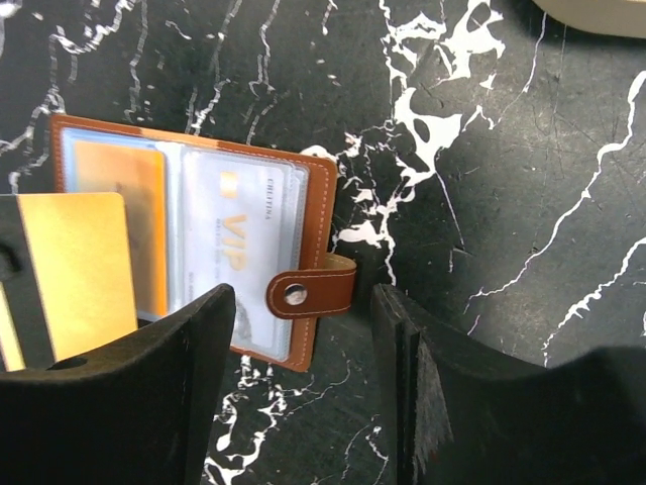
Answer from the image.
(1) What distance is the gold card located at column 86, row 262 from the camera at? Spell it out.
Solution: seven inches
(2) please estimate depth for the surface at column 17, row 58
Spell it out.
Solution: eight inches
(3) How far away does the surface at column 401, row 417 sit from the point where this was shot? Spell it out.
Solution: four inches
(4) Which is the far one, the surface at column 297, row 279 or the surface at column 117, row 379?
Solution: the surface at column 297, row 279
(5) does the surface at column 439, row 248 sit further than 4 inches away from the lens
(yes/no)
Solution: yes
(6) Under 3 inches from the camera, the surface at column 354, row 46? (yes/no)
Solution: no
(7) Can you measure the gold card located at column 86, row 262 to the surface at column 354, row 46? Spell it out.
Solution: six inches
